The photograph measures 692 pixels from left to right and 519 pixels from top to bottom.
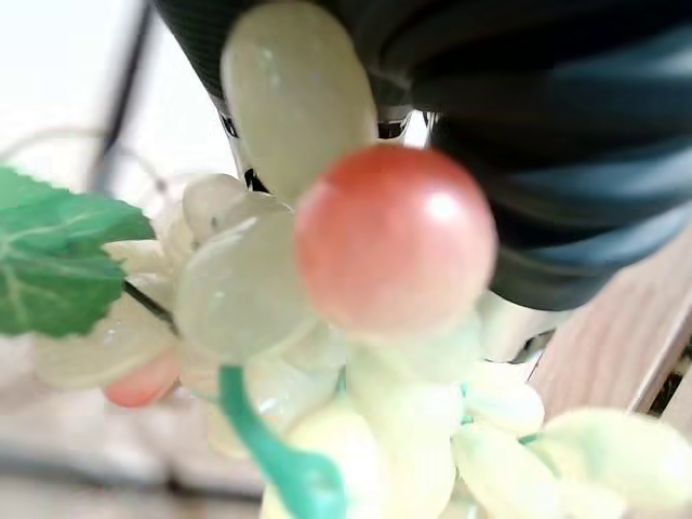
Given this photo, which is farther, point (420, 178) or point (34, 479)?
point (34, 479)

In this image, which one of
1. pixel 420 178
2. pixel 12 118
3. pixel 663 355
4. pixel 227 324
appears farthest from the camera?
pixel 663 355

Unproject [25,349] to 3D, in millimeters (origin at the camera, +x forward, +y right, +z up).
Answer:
(125, -121, -26)

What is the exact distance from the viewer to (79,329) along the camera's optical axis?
98 mm

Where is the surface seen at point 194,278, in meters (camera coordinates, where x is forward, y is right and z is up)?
(0.080, -0.037, 0.000)

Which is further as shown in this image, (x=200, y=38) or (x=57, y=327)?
(x=57, y=327)

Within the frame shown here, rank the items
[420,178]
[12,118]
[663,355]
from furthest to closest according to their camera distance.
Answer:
[663,355], [12,118], [420,178]

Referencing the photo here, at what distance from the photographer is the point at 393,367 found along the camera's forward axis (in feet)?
0.250

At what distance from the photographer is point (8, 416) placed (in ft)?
0.342

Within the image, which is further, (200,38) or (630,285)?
(630,285)

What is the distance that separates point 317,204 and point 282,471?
56 mm

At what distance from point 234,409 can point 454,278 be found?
0.184ft

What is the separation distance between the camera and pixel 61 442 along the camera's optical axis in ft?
0.346

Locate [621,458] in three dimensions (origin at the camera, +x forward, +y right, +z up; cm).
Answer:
(10.4, 8.3, -5.5)

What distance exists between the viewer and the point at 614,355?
0.656 ft

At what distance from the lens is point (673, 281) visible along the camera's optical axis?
18.8 centimetres

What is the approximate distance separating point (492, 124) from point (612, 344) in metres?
0.215

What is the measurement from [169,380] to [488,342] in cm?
10.2

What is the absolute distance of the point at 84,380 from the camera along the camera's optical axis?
0.101 metres

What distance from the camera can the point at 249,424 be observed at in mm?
77

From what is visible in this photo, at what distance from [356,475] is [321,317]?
38mm

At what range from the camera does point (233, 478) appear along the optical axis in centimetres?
12.1

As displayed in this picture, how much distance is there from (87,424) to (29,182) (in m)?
0.082
